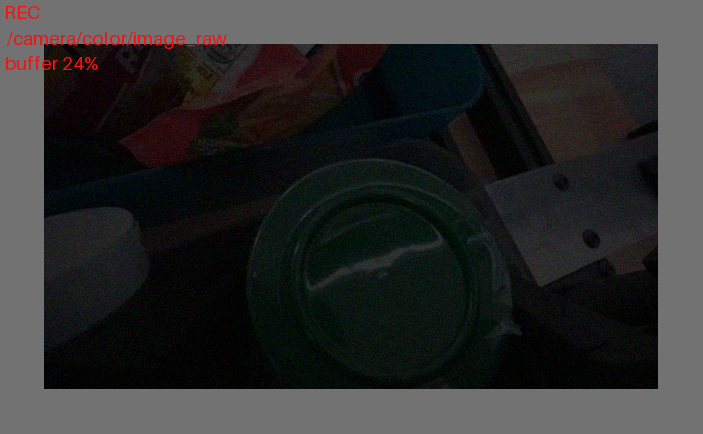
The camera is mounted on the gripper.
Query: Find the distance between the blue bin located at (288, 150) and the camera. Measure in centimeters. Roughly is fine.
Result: 13 cm
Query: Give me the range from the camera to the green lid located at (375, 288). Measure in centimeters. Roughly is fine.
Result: 7 cm
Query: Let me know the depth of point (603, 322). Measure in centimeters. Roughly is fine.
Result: 7 cm
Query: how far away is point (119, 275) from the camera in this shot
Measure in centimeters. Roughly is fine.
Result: 7 cm
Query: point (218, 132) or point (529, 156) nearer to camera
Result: Point (218, 132)
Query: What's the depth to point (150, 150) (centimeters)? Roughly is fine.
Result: 10 cm
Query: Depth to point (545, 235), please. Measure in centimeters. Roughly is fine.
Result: 20 cm
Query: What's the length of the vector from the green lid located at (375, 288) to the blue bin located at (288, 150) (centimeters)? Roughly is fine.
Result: 7 cm
